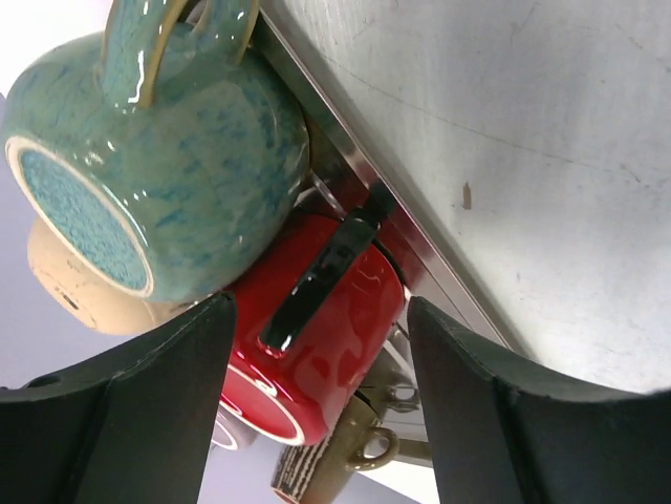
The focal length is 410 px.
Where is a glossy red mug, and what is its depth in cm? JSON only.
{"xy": [320, 301], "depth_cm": 16.2}
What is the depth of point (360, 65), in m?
0.147
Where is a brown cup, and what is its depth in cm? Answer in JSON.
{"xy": [310, 473], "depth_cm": 29.9}
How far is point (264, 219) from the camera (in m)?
0.158
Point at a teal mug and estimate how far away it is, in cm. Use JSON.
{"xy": [154, 139], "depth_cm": 12.1}
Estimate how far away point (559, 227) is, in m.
0.148
